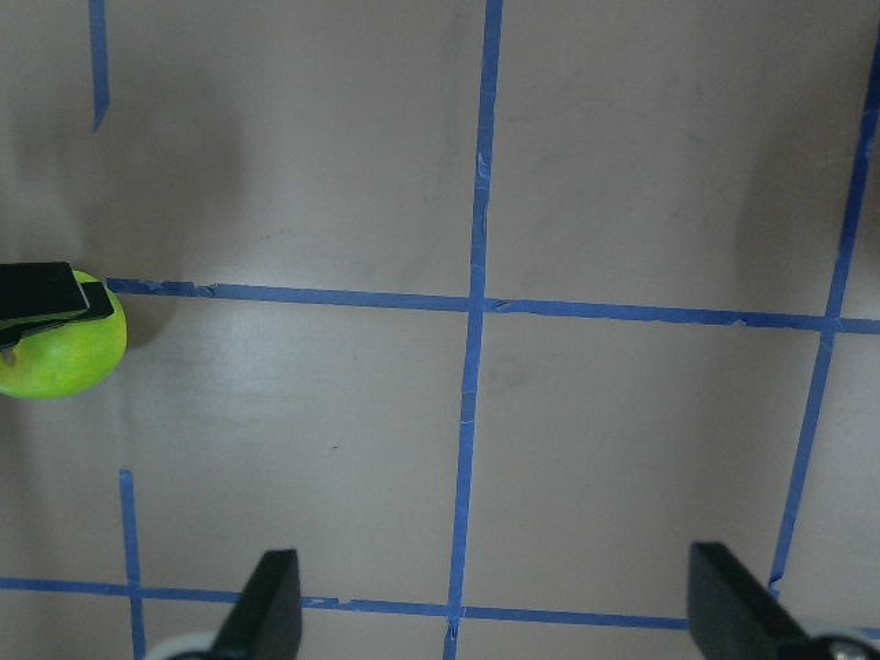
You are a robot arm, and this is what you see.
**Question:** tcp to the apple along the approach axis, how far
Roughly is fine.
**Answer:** 20 centimeters.

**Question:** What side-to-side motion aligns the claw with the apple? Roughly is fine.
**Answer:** 23 centimeters to the left.

